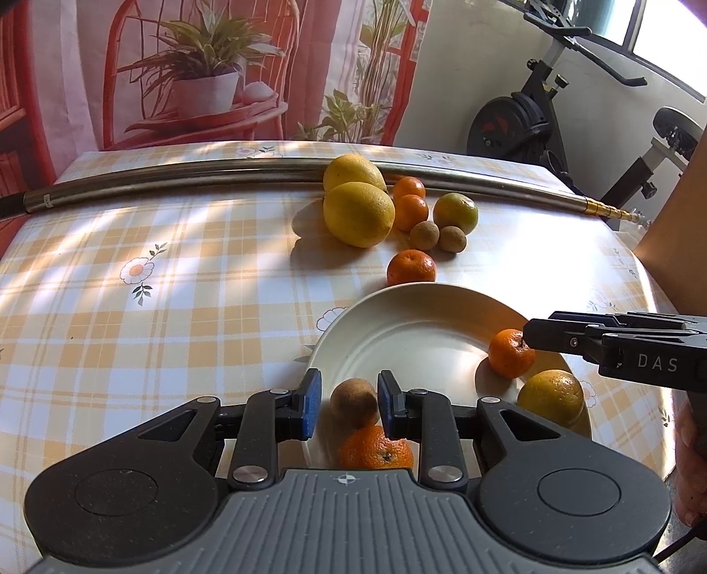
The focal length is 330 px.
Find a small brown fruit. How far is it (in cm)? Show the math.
Pixel: (354, 403)
Edge pixels: (347, 379), (360, 427)
Size in the image = √((360 - 347)² + (427 - 379)²) = 50 px
True size ≈ 2.5 cm
Depth = focal length × true size / size in the image = 330 × 2.5 / 50 = 16.5 cm
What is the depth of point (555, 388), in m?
0.172
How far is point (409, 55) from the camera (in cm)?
81.4
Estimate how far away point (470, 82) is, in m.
1.232
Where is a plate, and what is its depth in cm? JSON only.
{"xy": [431, 334], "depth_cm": 23.5}
